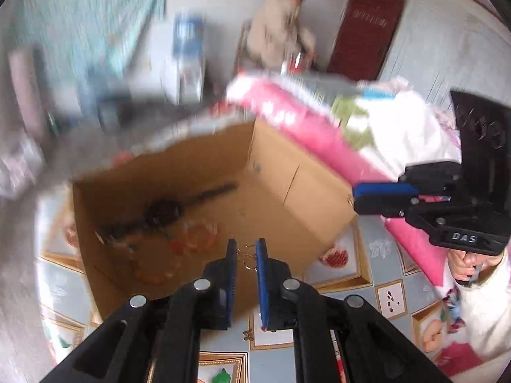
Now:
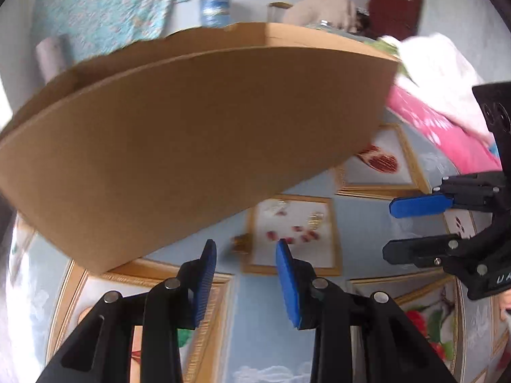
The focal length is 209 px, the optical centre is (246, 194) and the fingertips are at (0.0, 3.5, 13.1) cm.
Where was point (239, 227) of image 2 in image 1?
[244, 326]
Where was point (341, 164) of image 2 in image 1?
[305, 270]
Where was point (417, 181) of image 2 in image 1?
[360, 269]
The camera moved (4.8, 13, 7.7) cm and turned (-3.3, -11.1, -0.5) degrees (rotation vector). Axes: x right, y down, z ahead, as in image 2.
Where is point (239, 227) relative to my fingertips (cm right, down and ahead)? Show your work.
In image 1: (244, 326)
Lens distortion: too large to triangulate
Estimated depth: about 15.8 cm
Right of the camera = (x - centre x) * depth / focal length = (239 - 246) * 15.8 / 209 = -0.5 cm
Down from the camera = (y - centre y) * depth / focal length = (227 - 194) * 15.8 / 209 = 2.5 cm
From the fingertips = (right, down, depth) - fingertips = (-0.5, 2.5, 15.8) - (0.0, 3.5, 13.1) = (-0.5, -1.0, 2.7) cm
Would closing now pinch that exact spot? no
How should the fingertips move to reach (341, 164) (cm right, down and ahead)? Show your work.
In image 1: (305, 270)
Lens distortion: too large to triangulate
Estimated depth: about 20.2 cm
Right of the camera: about 10.0 cm
Down from the camera: about -3.1 cm
From the fingertips = (right, down, depth) - fingertips = (10.0, -3.1, 20.2) - (0.0, 3.5, 13.1) = (10.0, -6.6, 7.1) cm
Would closing now pinch that exact spot? no
